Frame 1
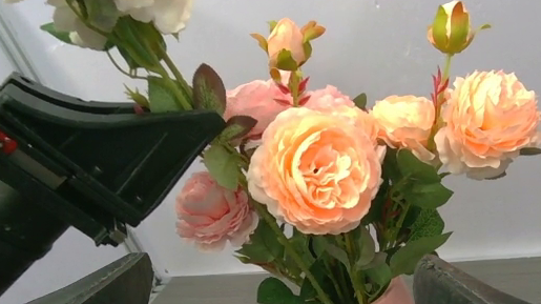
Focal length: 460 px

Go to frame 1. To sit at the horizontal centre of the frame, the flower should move left.
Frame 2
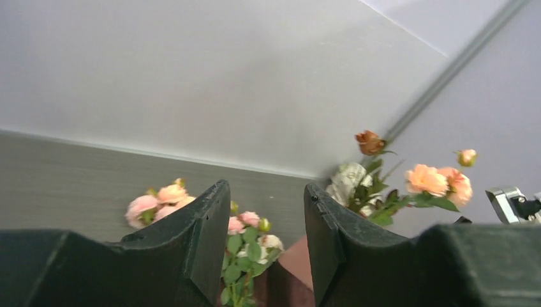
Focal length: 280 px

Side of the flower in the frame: right.
